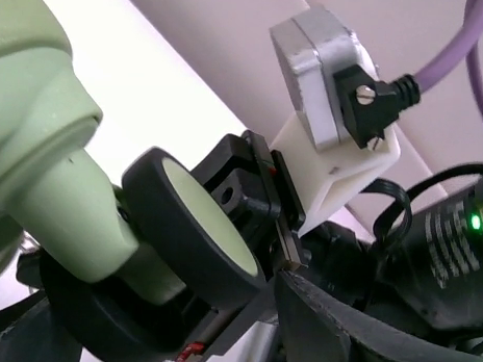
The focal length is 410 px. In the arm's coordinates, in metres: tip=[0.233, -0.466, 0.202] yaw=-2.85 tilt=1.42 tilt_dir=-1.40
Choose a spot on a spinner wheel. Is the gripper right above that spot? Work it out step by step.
Spinner wheel: at (200, 237)
Where the gripper would land: (25, 359)
Offset right in the picture ≈ -0.021 m (measured parallel to the ground, though from here the point appears right of the landing spot)
Offset up in the picture ≈ -0.006 m (measured parallel to the ground, though from here the point appears above the landing spot)
Picture right, in the arm's axes = (cos(yaw), sin(yaw)) = (cos(-2.85), sin(-2.85)) = (-0.958, -0.287)
Picture up, in the arm's axes = (-sin(yaw), cos(yaw)) = (0.287, -0.958)
Move = offset right × picture right + offset up × picture up = -0.021 × (-0.958, -0.287) + (-0.006) × (0.287, -0.958) = (0.018, 0.012) m
Target = tip + move = (0.233, -0.466) + (0.018, 0.012) = (0.251, -0.454) m
Distance to move = √(0.018² + 0.012²) = 0.022 m
Lined up (within 0.02 m)? 0.022 ≥ 0.02, so no
